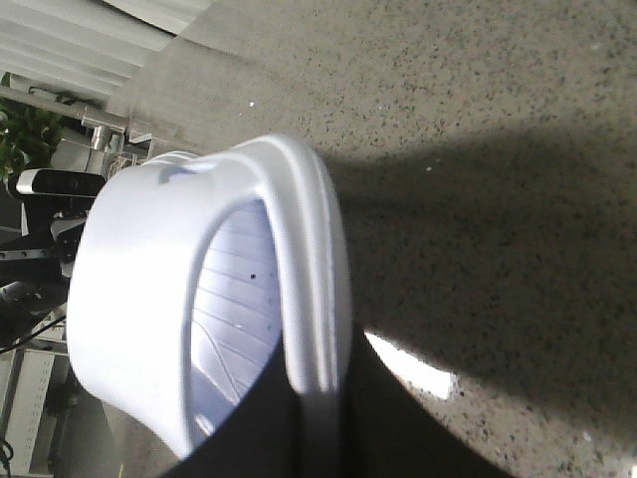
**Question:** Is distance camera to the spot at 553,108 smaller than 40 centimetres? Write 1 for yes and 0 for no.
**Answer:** 1

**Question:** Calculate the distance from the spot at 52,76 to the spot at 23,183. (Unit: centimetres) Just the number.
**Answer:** 119.7

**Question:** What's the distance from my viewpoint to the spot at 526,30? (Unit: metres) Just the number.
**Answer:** 0.225

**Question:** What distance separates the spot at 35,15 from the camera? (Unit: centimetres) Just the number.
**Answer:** 93.4

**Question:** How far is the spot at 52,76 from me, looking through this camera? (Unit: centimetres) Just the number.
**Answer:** 144.3

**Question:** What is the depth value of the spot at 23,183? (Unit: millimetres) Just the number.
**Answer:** 445

